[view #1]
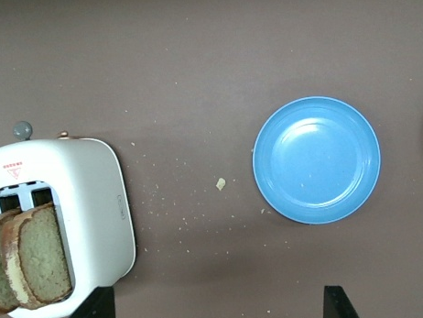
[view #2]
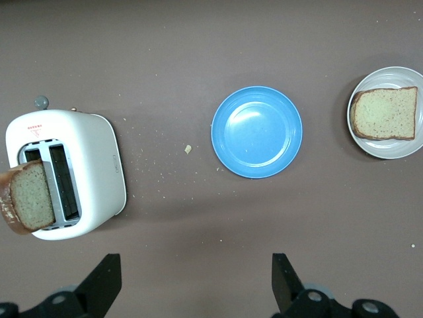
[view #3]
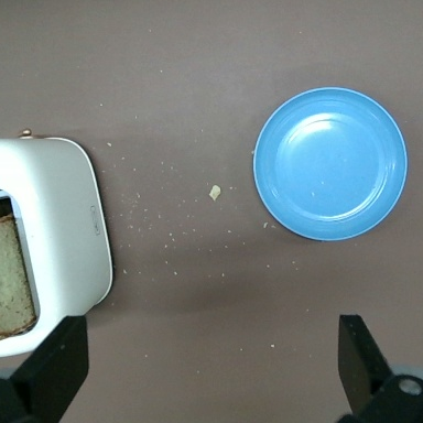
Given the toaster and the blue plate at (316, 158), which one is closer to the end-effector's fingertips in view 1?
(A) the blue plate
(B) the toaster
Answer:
(B)
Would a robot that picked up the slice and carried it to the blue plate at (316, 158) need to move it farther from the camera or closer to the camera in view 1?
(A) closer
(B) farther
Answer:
(B)
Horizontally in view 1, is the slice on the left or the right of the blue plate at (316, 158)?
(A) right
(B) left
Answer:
(B)
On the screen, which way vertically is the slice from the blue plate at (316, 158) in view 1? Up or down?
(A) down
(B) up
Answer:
(A)
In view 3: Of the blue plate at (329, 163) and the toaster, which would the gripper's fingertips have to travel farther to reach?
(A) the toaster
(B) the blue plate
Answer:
(B)
